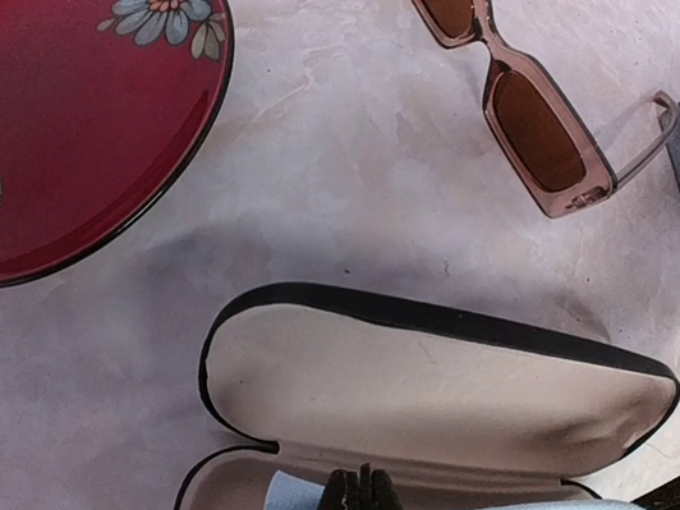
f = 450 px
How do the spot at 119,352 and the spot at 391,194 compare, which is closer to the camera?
the spot at 119,352
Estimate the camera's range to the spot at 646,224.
19.3cm
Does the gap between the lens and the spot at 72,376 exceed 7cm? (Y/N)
Y
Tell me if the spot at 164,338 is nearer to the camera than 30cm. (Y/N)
Y
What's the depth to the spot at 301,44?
17.1cm
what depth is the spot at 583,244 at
18.0cm
